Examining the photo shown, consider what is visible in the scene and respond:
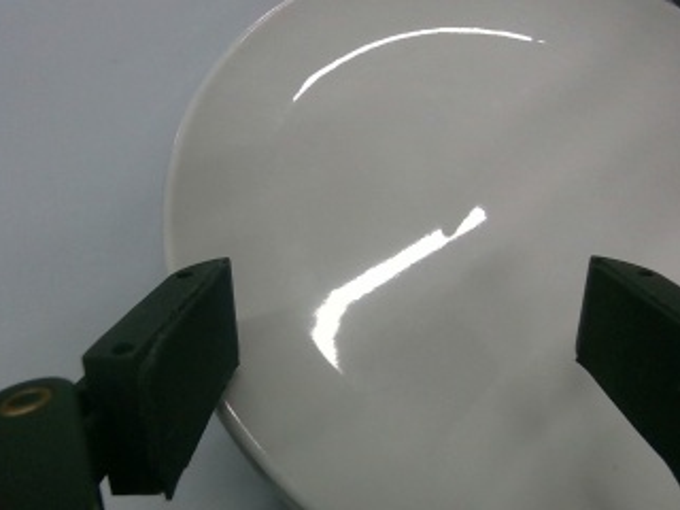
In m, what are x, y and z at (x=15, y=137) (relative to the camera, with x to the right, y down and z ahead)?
(-0.112, -0.041, 0.164)

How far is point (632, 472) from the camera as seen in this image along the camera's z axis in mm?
91

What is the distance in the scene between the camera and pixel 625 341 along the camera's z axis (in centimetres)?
7.8

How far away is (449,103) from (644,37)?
7.8 centimetres

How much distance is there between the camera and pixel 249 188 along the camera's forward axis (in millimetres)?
128

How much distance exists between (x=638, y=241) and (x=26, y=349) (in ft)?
0.60

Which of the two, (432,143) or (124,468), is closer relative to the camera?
(124,468)

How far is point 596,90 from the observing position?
0.553 ft

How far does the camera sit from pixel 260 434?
9.3cm

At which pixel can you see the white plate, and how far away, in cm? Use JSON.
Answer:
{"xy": [508, 213], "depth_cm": 14.0}

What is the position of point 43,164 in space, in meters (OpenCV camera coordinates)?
(-0.100, -0.031, 0.160)

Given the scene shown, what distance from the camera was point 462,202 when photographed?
140mm

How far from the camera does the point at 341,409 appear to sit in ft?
0.32

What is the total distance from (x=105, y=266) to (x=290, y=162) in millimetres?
65

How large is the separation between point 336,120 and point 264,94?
24mm

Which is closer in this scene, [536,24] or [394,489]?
[394,489]

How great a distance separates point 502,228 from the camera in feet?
0.45

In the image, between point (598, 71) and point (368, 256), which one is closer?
point (368, 256)
